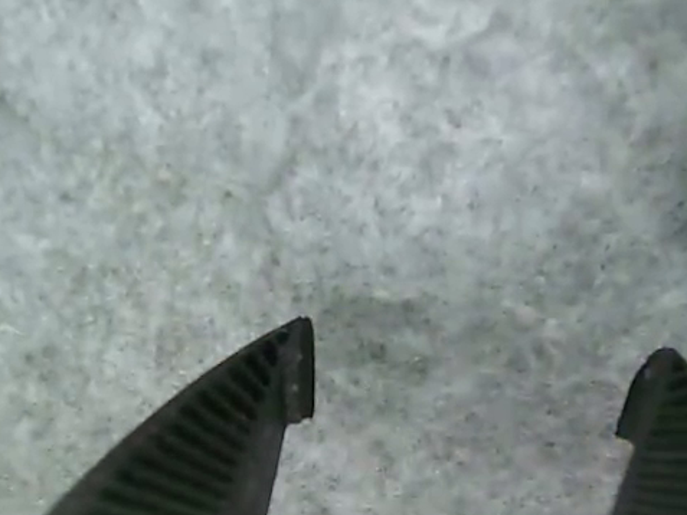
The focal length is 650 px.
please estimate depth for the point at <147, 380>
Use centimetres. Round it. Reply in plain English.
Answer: From where the picture was taken, the point at <147, 380> is about 13 centimetres away.
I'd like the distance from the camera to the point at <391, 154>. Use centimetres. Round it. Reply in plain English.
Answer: The point at <391, 154> appears at a camera distance of 11 centimetres.
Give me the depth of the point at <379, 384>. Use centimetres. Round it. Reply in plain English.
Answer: The distance from the camera to the point at <379, 384> is 13 centimetres.
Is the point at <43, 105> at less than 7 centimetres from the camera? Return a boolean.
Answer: False
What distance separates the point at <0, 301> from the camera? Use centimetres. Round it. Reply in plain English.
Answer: Measured from the camera, the point at <0, 301> is 12 centimetres away.
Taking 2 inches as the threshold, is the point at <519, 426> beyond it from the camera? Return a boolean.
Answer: True
